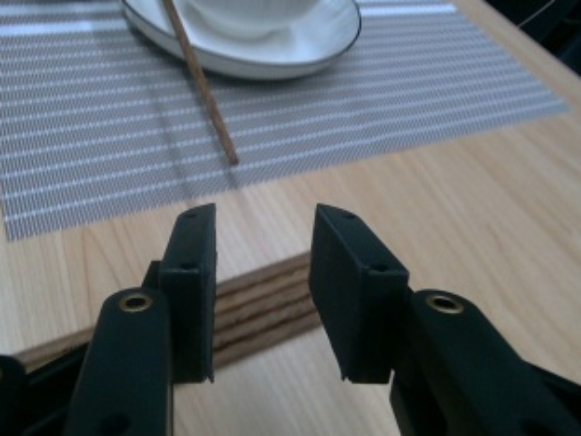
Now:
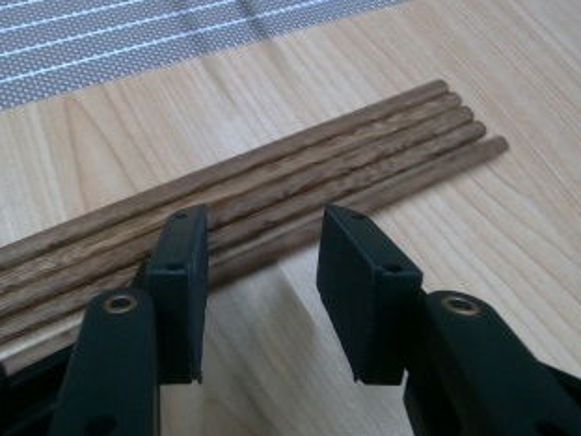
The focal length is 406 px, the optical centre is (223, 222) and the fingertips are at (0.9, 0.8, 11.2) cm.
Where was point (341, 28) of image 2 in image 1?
[294, 183]
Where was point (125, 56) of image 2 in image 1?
[130, 197]
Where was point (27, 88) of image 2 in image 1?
[54, 219]
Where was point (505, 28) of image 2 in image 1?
[416, 191]
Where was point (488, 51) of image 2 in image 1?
[402, 209]
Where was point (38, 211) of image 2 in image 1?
[55, 320]
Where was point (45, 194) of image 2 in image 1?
[62, 307]
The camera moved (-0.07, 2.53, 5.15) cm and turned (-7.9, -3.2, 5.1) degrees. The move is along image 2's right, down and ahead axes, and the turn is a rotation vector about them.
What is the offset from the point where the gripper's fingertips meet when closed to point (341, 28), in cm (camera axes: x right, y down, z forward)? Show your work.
Match in image 1: (294, 183)
Lens distortion: small
Without the rotation = (294, 183) rotated by (7.9, 3.2, -5.1) degrees = (313, 117)
Parallax in y = 117 - 28 = 89 px
Pixels from centre = 117 - 222 = -105 px
Depth = (focal length * move down - pixels from centre * move ahead) / parallax = (406 * 2.53 - (-105) * 5.15) / 89 = (1027.18 - (-540.75)) / 89 = 1567.93 / 89 = 17.6 cm
Right of the camera = (x - centre x) * depth / focal length = (341 - 223) * 17.6 / 406 = 5.1 cm
Down from the camera = (y - centre y) * depth / focal length = (28 - 222) * 17.6 / 406 = -8.4 cm
Offset = (right, down, depth) - fingertips = (5.1, -8.4, 17.6) - (0.9, 0.8, 11.2) = (4.2, -9.2, 6.4) cm
Would closing now pinch that exact spot? no
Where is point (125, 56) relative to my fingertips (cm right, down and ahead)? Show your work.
Match in image 1: (130, 197)
Lens distortion: small
Without the rotation = (130, 197) rotated by (7.9, 3.2, -5.1) degrees = (148, 148)
Parallax in y = 148 - 56 = 92 px
Pixels from centre = 148 - 222 = -74 px
Depth = (focal length * move down - pixels from centre * move ahead) / parallax = (406 * 2.53 - (-74) * 5.15) / 92 = (1027.18 - (-381.1)) / 92 = 1408.28 / 92 = 15.3 cm
Right of the camera = (x - centre x) * depth / focal length = (125 - 223) * 15.3 / 406 = -3.7 cm
Down from the camera = (y - centre y) * depth / focal length = (56 - 222) * 15.3 / 406 = -6.3 cm
Offset = (right, down, depth) - fingertips = (-3.7, -6.3, 15.3) - (0.9, 0.8, 11.2) = (-4.6, -7.1, 4.1) cm
Would closing now pinch that exact spot? no
